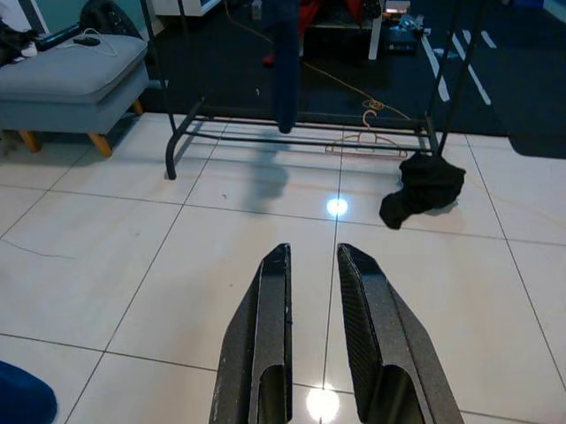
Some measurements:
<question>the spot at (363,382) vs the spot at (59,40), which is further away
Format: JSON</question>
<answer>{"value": "spot at (59,40)"}</answer>
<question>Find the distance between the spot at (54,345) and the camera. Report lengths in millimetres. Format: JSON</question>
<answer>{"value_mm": 895}</answer>
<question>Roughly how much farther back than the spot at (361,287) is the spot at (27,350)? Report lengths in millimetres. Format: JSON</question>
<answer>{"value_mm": 804}</answer>
